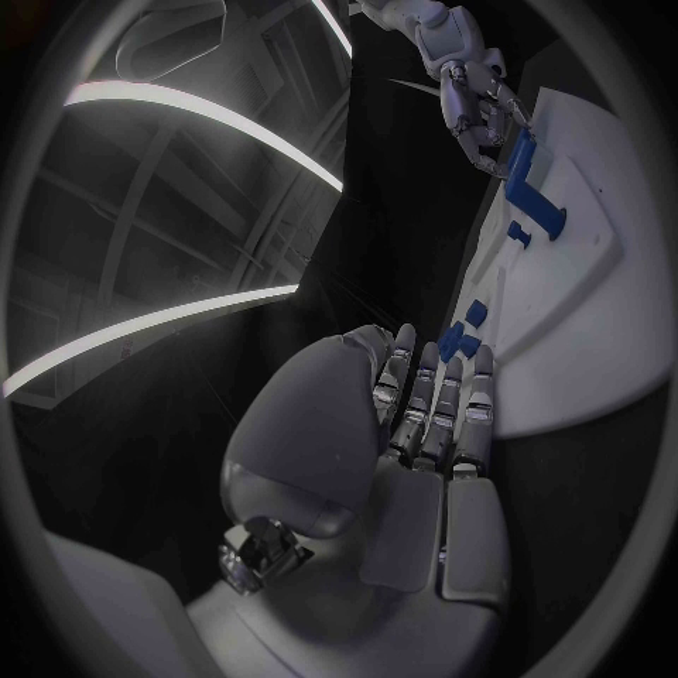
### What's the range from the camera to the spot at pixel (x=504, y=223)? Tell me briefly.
I'd estimate 0.147 m.

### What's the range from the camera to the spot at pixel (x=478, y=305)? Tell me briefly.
I'd estimate 0.136 m.

